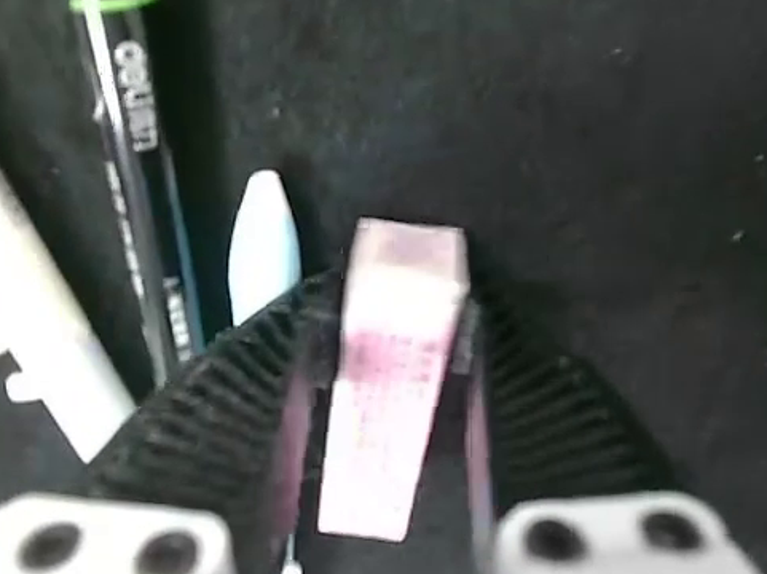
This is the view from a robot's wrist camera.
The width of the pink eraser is 1.8 cm.
